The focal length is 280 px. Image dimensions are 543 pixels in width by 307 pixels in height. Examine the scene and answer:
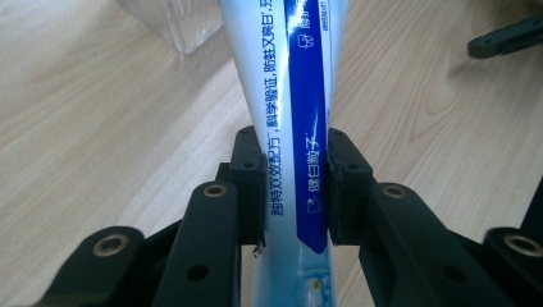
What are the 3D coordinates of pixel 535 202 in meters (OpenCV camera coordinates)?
(0.203, 0.038, 0.212)

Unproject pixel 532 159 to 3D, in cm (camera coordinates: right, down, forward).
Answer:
(20.9, 0.4, 22.1)

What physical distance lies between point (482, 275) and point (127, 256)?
0.068 meters

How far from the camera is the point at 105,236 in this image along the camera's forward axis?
6.1cm

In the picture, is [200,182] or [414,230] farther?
[200,182]

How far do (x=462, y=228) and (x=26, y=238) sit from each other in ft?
0.939

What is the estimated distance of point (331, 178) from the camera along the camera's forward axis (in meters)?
0.088

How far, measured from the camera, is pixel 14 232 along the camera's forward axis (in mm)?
164

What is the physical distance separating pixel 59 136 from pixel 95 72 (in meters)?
0.050

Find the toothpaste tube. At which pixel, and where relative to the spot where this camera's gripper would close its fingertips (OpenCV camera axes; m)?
[291,128], offset (-0.004, -0.010, -0.023)

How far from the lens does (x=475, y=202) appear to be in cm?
20.5

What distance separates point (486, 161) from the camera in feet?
0.706

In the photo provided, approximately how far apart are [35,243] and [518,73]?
38.5 centimetres

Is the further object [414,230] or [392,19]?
[392,19]

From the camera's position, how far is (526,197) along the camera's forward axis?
212 mm

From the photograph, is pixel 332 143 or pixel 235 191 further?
pixel 332 143

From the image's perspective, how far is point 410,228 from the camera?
0.205 ft

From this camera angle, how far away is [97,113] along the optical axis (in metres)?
0.187
